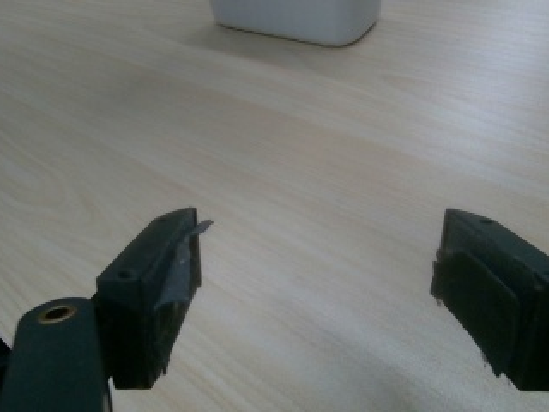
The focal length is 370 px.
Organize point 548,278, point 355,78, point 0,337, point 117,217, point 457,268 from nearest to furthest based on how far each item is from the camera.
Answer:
point 548,278 < point 457,268 < point 0,337 < point 117,217 < point 355,78

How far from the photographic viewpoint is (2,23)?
411 millimetres

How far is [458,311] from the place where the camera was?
88 millimetres

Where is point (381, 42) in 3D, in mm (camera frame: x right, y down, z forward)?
(83, -127, 286)

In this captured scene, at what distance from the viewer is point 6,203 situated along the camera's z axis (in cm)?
22.8

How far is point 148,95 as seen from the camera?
282 mm

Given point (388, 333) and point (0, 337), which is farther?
point (0, 337)

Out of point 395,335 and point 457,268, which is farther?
point 395,335

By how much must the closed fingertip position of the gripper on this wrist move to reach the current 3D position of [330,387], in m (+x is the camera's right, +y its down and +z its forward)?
(0.009, 0.061, 0.027)

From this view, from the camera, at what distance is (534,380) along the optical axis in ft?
0.226

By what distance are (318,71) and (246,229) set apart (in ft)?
0.476

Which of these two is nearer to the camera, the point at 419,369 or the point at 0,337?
the point at 419,369

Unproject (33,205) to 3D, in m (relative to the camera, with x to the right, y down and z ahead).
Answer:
(-0.143, -0.001, 0.224)

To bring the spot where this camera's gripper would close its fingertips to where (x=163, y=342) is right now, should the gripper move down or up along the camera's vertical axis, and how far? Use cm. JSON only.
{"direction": "down", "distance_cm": 2.1}

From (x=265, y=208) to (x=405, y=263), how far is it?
0.247ft

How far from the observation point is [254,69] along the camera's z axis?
285 mm

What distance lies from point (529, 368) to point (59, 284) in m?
0.194

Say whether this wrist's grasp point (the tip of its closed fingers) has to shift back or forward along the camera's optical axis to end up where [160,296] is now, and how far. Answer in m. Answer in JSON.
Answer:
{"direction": "back", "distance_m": 0.038}

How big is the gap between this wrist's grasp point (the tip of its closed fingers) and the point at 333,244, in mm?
69

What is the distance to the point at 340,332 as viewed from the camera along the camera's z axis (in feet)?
0.496

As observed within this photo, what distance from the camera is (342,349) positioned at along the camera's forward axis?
14.7 cm

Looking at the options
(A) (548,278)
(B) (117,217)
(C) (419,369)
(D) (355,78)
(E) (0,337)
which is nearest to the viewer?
(A) (548,278)

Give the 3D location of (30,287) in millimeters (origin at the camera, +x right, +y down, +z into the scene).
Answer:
(-121, 40, 187)

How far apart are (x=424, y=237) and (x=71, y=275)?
174mm

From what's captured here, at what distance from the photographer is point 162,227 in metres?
0.089
